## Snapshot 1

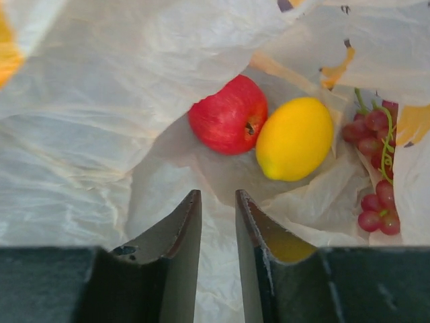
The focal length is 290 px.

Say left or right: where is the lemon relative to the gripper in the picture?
right
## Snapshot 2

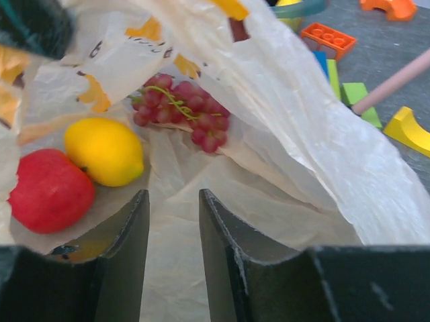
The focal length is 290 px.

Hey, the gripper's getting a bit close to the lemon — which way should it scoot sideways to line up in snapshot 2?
left
